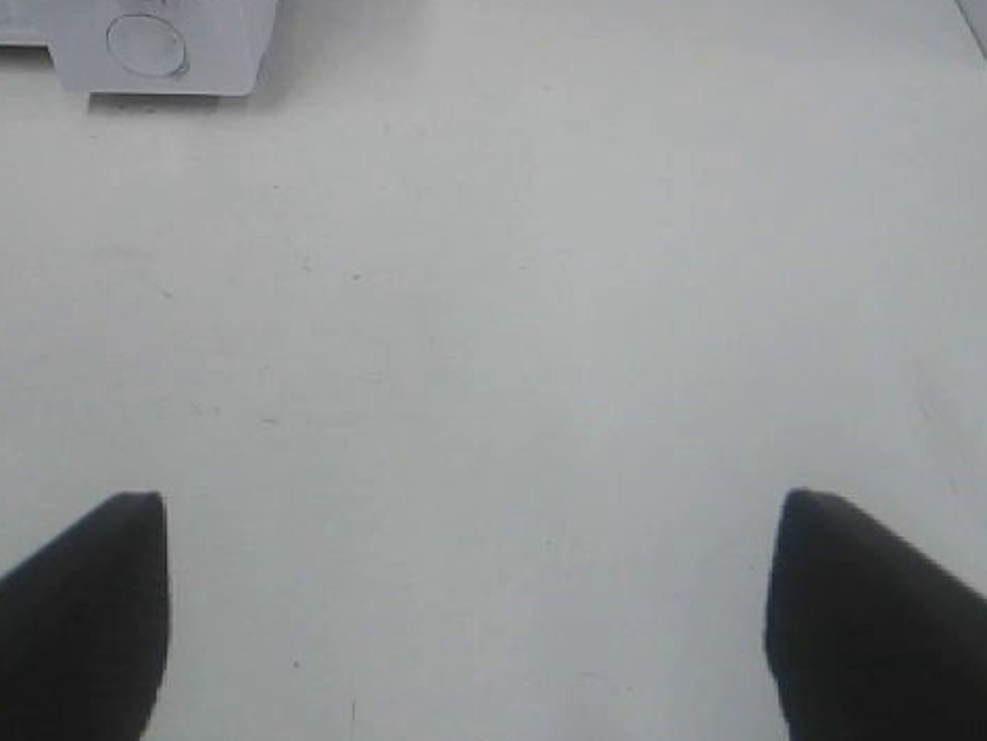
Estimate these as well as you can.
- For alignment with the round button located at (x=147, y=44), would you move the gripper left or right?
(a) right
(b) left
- (b) left
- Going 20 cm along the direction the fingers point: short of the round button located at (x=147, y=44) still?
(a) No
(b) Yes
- (b) Yes
